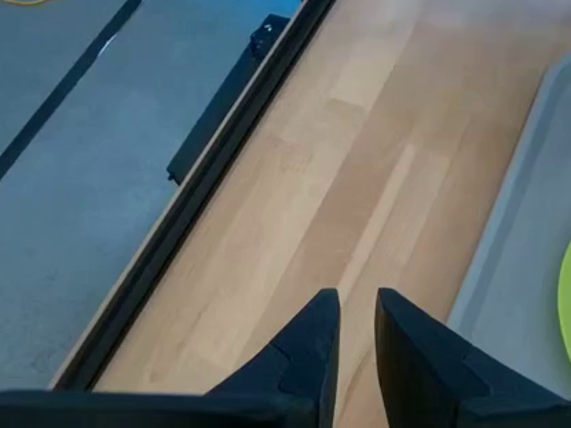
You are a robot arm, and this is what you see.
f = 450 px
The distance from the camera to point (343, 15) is 507 millimeters.
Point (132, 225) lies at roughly 1424 millimeters from the camera.
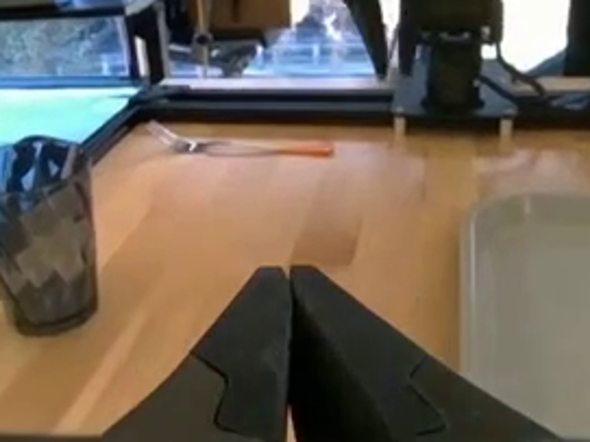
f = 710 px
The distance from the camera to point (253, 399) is 67 millimeters.
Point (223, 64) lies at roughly 2951 millimeters from the camera.
